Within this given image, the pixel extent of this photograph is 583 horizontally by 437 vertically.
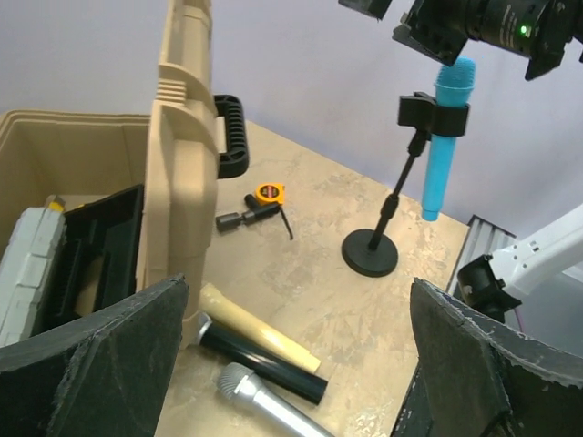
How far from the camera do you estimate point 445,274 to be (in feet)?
2.412

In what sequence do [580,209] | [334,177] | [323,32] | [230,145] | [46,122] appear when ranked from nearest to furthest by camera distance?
[230,145] < [580,209] < [46,122] < [323,32] < [334,177]

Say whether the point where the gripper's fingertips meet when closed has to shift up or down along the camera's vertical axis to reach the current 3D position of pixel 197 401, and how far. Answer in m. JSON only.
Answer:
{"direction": "down", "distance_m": 0.218}

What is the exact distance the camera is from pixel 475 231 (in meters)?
0.825

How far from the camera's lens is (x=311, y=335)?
24.17 inches

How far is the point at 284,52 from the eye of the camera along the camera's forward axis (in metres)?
0.882

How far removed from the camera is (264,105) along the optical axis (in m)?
0.999

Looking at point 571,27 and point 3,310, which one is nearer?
point 571,27

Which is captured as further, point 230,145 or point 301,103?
point 301,103

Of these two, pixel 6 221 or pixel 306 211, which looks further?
pixel 306 211

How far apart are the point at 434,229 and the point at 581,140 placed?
31.2 cm

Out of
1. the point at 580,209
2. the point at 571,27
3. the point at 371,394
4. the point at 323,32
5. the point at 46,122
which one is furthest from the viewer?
the point at 323,32

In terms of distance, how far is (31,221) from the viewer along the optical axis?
504 mm

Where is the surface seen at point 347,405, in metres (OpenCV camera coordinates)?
(0.080, 0.264, 0.544)

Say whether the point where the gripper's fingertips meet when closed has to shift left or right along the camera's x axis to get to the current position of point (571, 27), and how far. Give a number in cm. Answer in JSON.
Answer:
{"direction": "right", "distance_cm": 20.8}

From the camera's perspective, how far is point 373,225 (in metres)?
0.805

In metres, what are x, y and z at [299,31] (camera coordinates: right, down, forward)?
(0.018, -0.399, 0.835)

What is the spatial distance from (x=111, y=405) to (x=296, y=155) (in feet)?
2.859

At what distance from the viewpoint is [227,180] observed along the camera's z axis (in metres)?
0.845

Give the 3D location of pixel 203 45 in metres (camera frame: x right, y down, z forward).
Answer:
(-0.086, -0.170, 0.392)

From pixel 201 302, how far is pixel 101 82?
18.54 inches

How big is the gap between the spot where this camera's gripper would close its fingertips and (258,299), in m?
0.515

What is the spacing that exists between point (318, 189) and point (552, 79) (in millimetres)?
479

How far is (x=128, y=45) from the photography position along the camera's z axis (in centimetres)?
77.3

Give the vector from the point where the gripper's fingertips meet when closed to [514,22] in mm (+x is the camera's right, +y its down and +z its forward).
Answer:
(168, -176, 139)

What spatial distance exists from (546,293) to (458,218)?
0.240 meters

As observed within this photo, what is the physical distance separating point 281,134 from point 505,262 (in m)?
0.658
